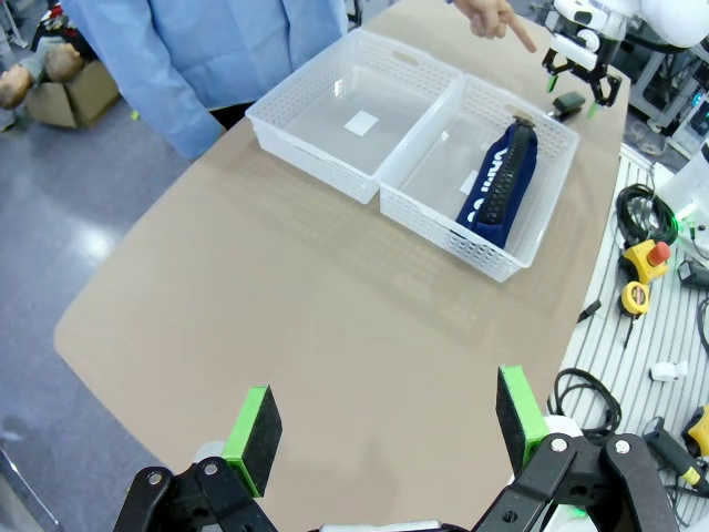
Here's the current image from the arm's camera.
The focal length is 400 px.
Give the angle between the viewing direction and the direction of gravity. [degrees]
26°.
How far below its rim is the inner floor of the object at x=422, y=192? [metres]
0.071 meters.
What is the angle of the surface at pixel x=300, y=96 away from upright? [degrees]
13°.
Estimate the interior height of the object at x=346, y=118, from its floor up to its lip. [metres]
0.073 meters.
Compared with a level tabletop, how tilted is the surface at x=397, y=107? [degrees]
1°.
